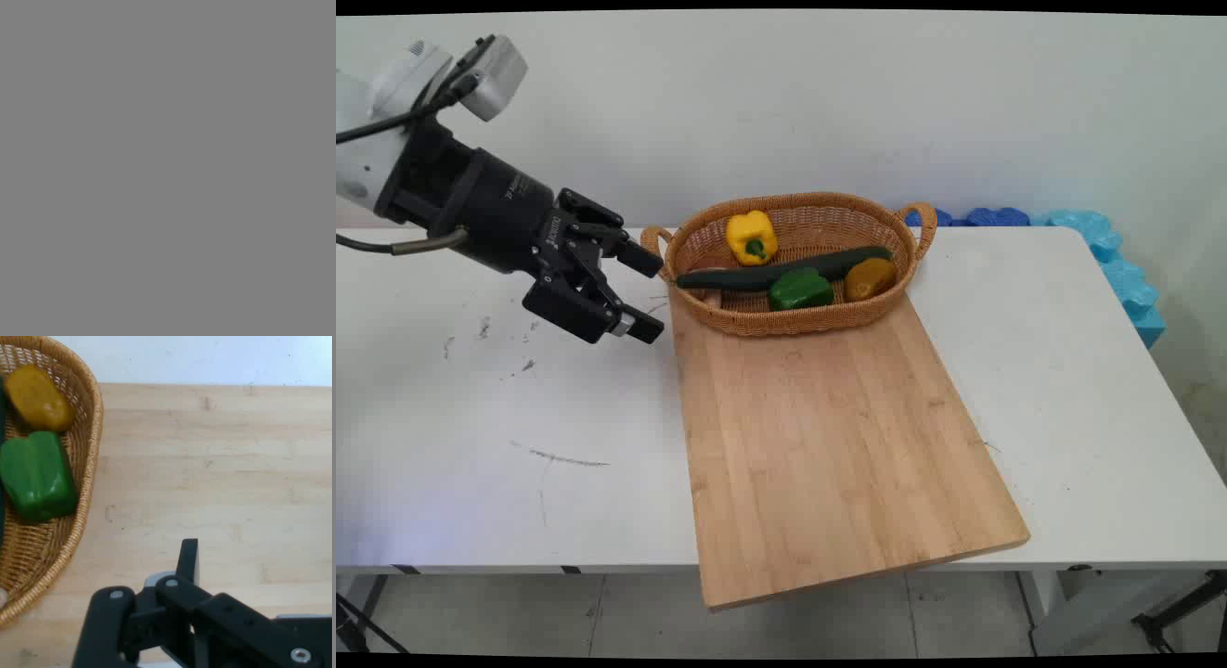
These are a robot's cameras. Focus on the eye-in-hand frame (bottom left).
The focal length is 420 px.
Q1. Give an estimate of the overall length of the orange-yellow pepper seen at column 37, row 397. (Unit: inches)
A1. Judging from the image, the orange-yellow pepper seen at column 37, row 397 is about 3.5 inches long.

Q2. Would you mind estimating how wide the orange-yellow pepper seen at column 37, row 397 is in inches?
A2. The span of the orange-yellow pepper seen at column 37, row 397 from edge to edge is 2.1 inches.

Q3. Now find how far the green pepper seen at column 36, row 477 is from the orange-yellow pepper seen at column 37, row 397. (Unit: inches)
A3. Straight-line distance, the orange-yellow pepper seen at column 37, row 397 to the green pepper seen at column 36, row 477: 4.5 inches.

